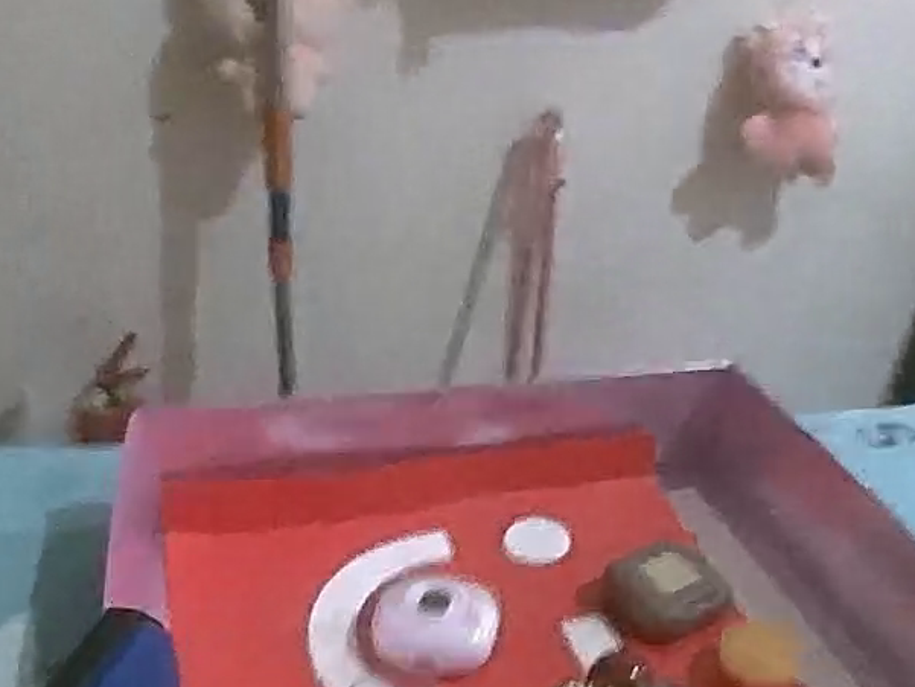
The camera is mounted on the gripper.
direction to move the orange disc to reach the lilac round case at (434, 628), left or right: left
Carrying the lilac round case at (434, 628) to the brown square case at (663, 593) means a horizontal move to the right in the frame.
